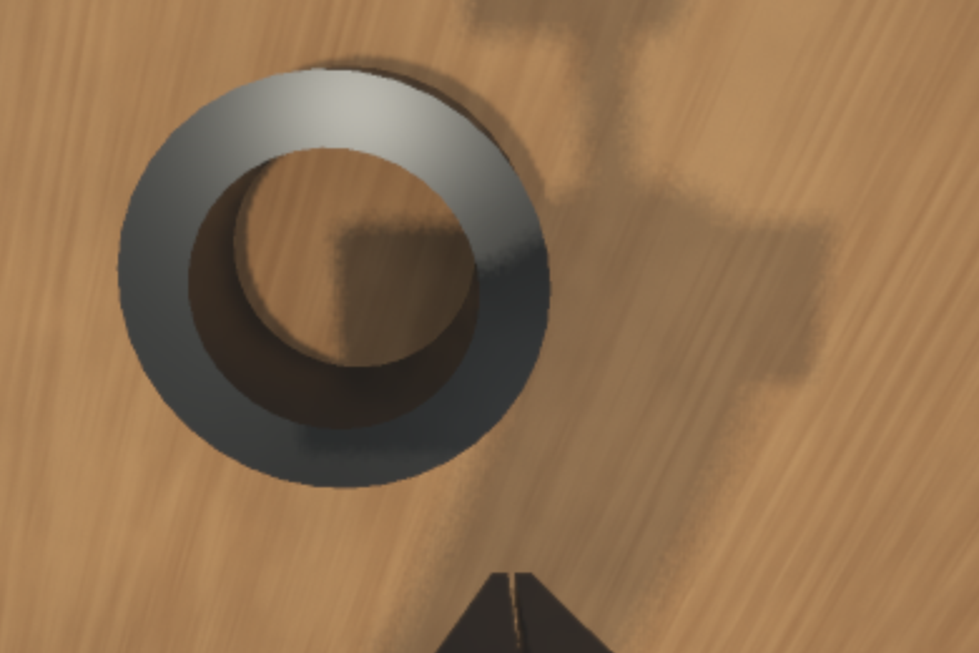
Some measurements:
* **gripper translation to point (222, 69):** 0.08 m to the left, 0.08 m up and 0.14 m forward
* **finger alignment to point (920, 619):** 0.16 m to the right and 0.11 m down
* **lateral gap from the gripper to the roll of tape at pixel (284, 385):** 0.06 m to the left
* **left or right from the fingertips to point (36, 418):** left
* **remaining TCP advance to the roll of tape:** 0.11 m
